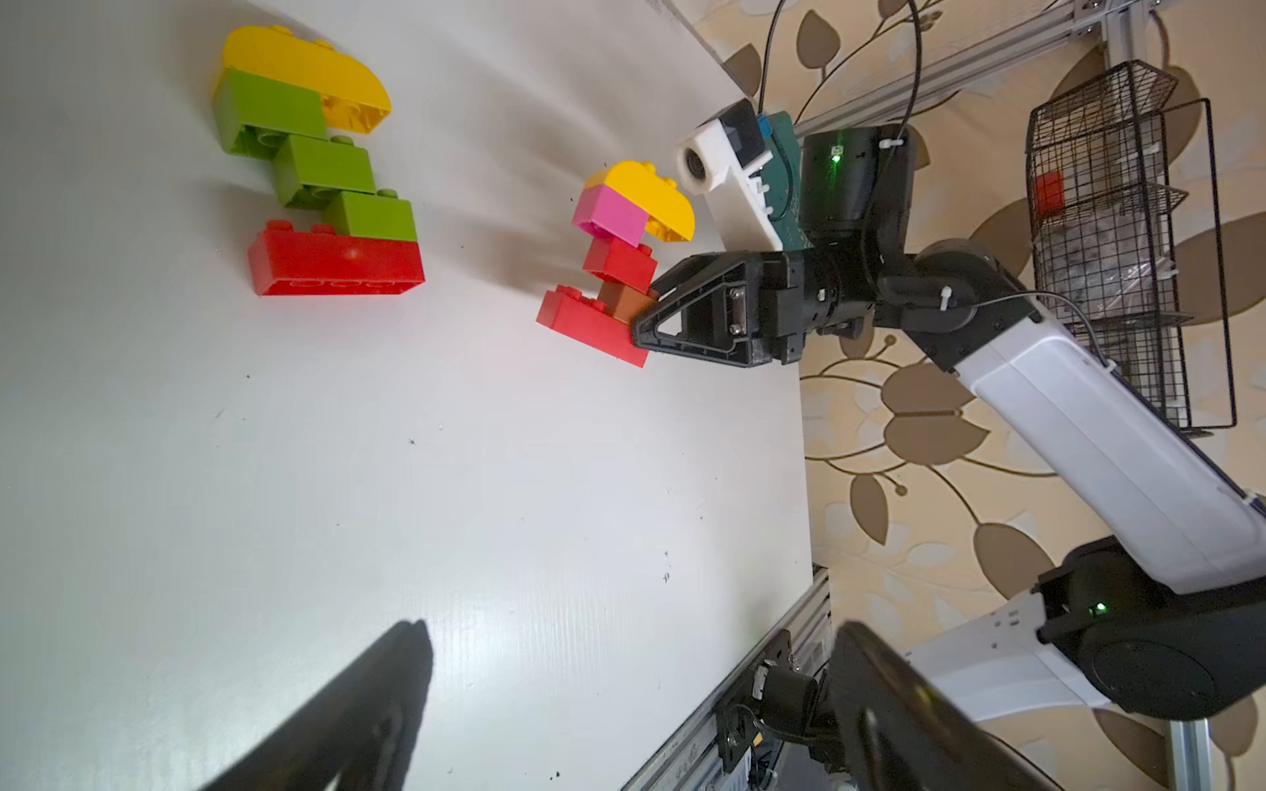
How long is the pink brick @ <608, 215> from one end to the other?
A) 4.2 cm B) 1.7 cm C) 2.6 cm
=> A
